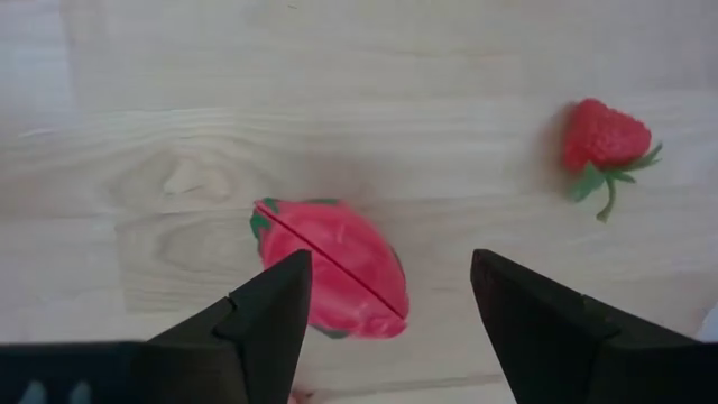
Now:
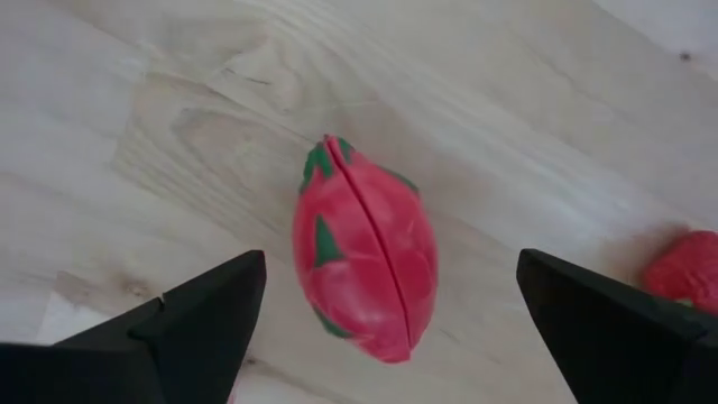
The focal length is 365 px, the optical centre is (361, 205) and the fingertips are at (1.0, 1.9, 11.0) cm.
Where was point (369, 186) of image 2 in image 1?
[301, 221]
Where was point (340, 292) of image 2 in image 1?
[319, 304]
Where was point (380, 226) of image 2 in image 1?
[319, 244]
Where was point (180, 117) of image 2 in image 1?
[155, 245]
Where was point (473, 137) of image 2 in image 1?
[373, 134]
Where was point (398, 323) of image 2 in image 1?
[376, 303]
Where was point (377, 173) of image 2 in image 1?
[302, 208]
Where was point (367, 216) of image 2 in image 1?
[307, 243]
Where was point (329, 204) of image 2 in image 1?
[279, 249]
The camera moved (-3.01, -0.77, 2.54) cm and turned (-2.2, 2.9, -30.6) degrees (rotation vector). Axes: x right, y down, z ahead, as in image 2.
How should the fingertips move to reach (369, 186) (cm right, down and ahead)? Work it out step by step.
Match in image 1: (301, 221)
Lens distortion: small
Without the rotation = (301, 221) rotated by (2.2, -2.9, 30.6) degrees = (287, 170)
Shift in x = 287 − 369 = -82 px
Pixels from centre = 287 − 361 = -74 px
Depth = (focal length × move right − pixels from centre × move ahead) / shift = (365 × (-3.01) − (-74) × 2.54) / (-82) = (-1098.65 − (-187.96)) / (-82) = -910.69 / (-82) = 11.1 cm
Right of the camera = (x − centre x) × depth / focal length = (369 − 361) × 11.1 / 365 = 0.2 cm
Down from the camera = (y − centre y) × depth / focal length = (186 − 205) × 11.1 / 365 = -0.6 cm
Offset = (right, down, depth) − fingertips = (0.2, -0.6, 11.1) − (1.0, 1.9, 11.0) = (-0.8, -2.5, 0.1) cm
Would closing now pinch that exact spot? no
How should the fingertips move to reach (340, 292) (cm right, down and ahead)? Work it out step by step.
Match in image 1: (319, 304)
Lens distortion: small
Without the rotation = (319, 304) rotated by (2.2, -2.9, 30.6) degrees = (260, 251)
Shift in x = 260 − 340 = -80 px
Pixels from centre = 260 − 361 = -101 px
Depth = (focal length × move right − pixels from centre × move ahead) / shift = (365 × (-3.01) − (-101) × 2.54) / (-80) = (-1098.65 − (-256.54)) / (-80) = -842.11 / (-80) = 10.5 cm
Right of the camera = (x − centre x) × depth / focal length = (340 − 361) × 10.5 / 365 = -0.6 cm
Down from the camera = (y − centre y) × depth / focal length = (292 − 205) × 10.5 / 365 = 2.5 cm
Offset = (right, down, depth) − fingertips = (-0.6, 2.5, 10.5) − (1.0, 1.9, 11.0) = (-1.6, 0.6, -0.5) cm
Would closing now pinch that exact spot? yes
